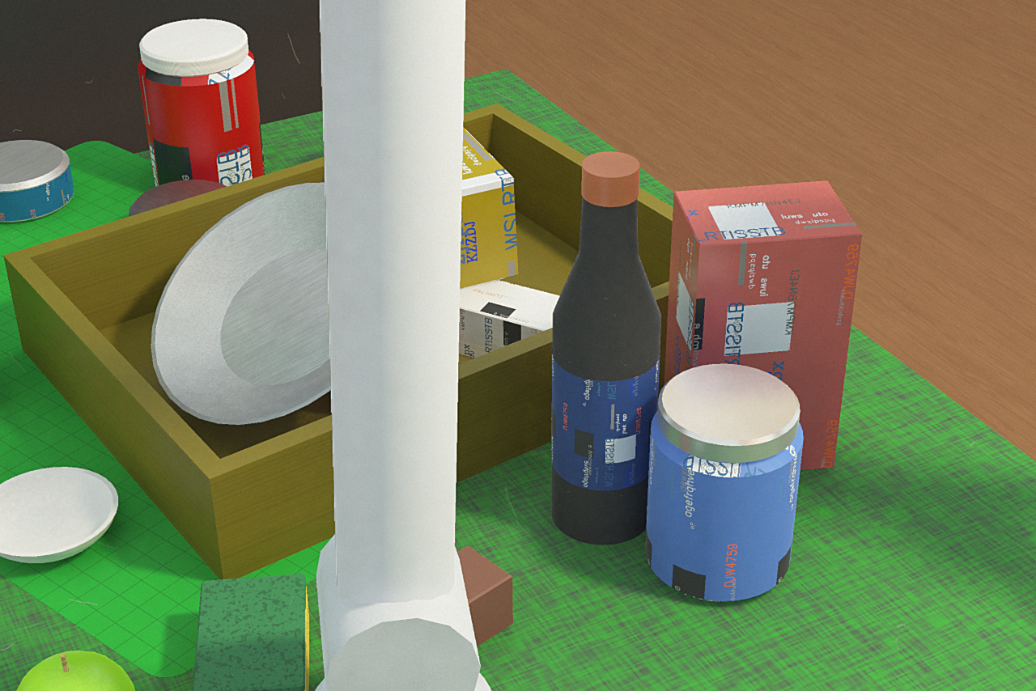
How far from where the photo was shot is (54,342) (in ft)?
3.488

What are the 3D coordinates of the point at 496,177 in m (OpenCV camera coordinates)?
(-0.014, -0.111, 1.094)

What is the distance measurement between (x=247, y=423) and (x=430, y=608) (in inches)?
12.14

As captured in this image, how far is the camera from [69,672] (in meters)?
0.797

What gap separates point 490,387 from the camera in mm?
991

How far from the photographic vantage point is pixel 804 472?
101.7 centimetres

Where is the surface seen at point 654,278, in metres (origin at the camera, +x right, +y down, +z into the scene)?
(0.096, -0.047, 1.171)

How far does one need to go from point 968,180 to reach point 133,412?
1.955m

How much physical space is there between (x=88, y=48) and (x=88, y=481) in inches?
24.75

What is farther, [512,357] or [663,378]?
[663,378]

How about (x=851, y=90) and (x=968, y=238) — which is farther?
(x=851, y=90)

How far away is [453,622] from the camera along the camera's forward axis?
2.424ft

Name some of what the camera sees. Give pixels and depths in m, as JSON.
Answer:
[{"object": "bowl", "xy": [53, 513], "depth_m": 0.982}, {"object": "jar", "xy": [723, 482], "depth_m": 0.867}]

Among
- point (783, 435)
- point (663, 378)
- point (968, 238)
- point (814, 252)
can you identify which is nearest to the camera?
point (783, 435)

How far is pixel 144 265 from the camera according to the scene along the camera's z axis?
1151mm

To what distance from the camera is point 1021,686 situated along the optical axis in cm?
86.3

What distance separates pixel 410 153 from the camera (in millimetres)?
618

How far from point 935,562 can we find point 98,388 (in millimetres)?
510
